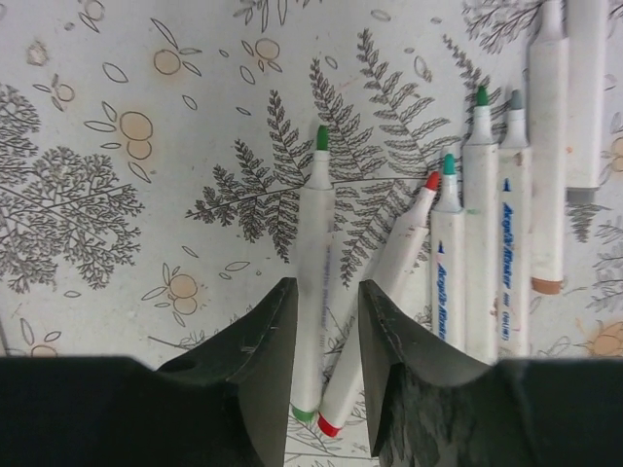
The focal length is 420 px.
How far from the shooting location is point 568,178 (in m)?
0.147

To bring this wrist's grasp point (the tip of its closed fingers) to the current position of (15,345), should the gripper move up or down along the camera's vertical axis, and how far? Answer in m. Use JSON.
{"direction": "down", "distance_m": 0.023}

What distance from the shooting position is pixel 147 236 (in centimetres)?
15.6

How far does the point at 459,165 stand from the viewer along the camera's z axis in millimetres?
155

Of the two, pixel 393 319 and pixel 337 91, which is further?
pixel 337 91

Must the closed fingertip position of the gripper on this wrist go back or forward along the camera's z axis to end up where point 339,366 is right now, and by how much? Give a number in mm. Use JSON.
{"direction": "forward", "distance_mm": 23}

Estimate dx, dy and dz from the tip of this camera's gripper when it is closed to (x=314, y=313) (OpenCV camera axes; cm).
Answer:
(-0.4, 1.1, 1.4)

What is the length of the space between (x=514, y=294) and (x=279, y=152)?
0.339 ft

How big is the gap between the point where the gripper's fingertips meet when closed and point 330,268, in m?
0.015

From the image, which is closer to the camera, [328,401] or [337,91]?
[337,91]

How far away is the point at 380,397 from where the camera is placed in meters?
0.087

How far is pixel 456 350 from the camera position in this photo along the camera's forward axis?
0.279 ft

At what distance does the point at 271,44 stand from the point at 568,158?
0.111 metres

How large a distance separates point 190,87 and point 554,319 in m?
0.170

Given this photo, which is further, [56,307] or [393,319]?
[56,307]

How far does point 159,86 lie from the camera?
0.145m

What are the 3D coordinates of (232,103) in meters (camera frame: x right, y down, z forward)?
(-0.027, -0.045, 0.147)

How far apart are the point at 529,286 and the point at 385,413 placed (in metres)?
0.105

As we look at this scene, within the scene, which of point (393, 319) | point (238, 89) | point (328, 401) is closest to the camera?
point (393, 319)

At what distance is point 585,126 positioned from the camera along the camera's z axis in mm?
142

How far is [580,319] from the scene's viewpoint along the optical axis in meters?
0.173

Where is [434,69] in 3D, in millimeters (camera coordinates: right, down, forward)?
(44, -58, 148)

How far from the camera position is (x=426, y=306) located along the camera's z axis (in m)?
0.169

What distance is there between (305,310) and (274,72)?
0.287 feet

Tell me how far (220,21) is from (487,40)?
0.303 ft

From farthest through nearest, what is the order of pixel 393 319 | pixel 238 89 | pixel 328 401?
pixel 328 401, pixel 238 89, pixel 393 319

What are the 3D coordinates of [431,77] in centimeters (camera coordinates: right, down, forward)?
(4.3, -5.6, 14.8)
